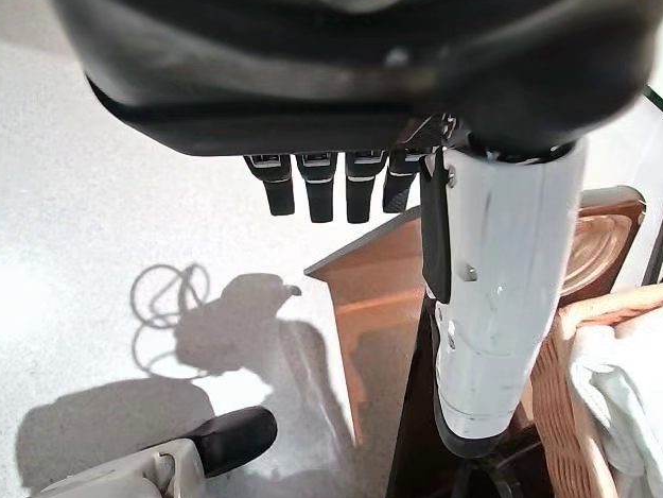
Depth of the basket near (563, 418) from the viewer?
7.7 inches

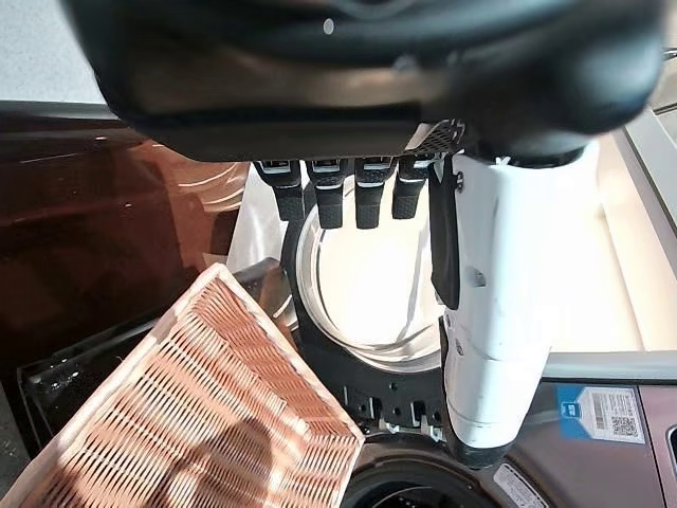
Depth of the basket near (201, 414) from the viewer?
13.9 inches

